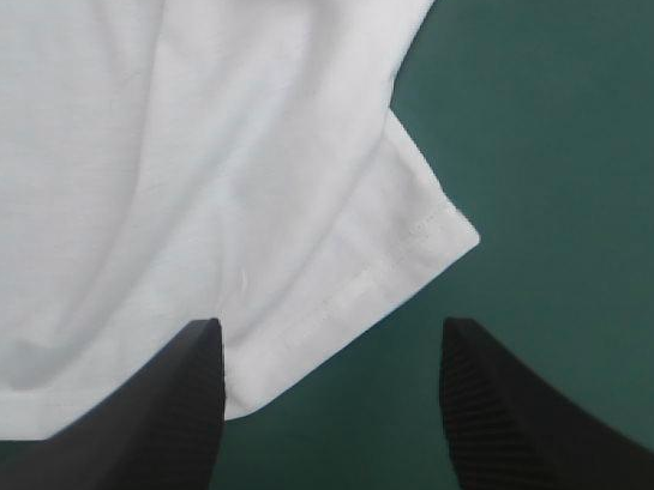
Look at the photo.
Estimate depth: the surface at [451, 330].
Approximately 4.5 inches
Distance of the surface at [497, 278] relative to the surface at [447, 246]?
Approximately 1.1 inches
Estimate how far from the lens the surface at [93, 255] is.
Approximately 10.1 inches
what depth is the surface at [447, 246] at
Approximately 10.6 inches
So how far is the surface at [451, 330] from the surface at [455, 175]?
Approximately 6.6 inches
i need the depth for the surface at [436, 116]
Approximately 10.6 inches
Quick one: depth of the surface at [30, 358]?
Approximately 10.5 inches
